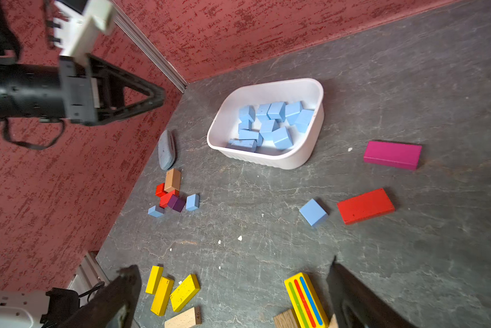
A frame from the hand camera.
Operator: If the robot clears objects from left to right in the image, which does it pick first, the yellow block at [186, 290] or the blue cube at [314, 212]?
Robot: The yellow block.
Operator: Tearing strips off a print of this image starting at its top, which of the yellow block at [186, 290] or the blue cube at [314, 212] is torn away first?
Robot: The blue cube.
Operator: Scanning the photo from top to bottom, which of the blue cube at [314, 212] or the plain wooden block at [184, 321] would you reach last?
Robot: The plain wooden block.
